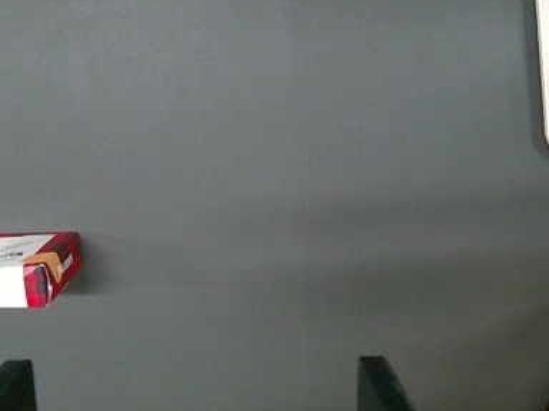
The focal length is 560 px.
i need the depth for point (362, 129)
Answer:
approx. 55.8 centimeters
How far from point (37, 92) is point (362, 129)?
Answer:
approx. 32.5 centimeters
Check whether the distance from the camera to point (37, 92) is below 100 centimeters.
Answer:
yes
